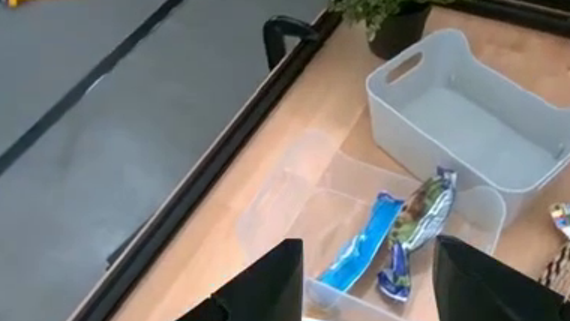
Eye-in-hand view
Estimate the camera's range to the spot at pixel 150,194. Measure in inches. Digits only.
64.1
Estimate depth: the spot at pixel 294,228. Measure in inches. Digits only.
19.5
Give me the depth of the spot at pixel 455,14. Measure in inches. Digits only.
26.5
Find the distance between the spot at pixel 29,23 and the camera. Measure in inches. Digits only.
91.8
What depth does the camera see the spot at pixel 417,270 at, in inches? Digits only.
17.7
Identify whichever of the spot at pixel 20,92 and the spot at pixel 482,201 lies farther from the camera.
spot at pixel 20,92
